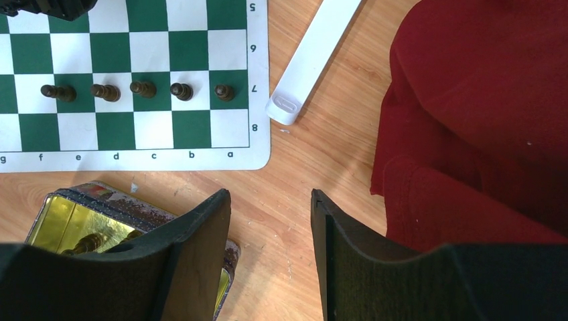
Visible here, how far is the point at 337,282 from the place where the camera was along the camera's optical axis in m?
0.08

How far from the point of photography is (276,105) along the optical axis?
0.25 metres

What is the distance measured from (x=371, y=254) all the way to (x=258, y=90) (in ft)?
0.75

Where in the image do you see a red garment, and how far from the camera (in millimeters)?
(482,114), 143 millimeters

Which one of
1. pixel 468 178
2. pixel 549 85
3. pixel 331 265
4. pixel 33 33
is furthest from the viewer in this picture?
pixel 33 33

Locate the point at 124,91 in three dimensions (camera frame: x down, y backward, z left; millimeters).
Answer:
(-64, -273, 150)

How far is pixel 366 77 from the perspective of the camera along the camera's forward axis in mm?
275

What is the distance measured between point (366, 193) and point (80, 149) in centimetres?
28.4

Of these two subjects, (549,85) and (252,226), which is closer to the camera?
(549,85)

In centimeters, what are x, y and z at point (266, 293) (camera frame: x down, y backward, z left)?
(14.0, -29.7, 1.6)

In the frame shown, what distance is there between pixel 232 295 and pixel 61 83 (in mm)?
267

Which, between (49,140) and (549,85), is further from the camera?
(49,140)

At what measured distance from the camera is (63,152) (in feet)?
0.91

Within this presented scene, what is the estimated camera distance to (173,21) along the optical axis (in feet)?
0.87

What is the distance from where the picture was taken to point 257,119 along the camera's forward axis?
0.907 feet

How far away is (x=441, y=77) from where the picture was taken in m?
0.20

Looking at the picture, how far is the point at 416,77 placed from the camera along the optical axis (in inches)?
8.45

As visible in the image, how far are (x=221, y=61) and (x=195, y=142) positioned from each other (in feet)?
0.27
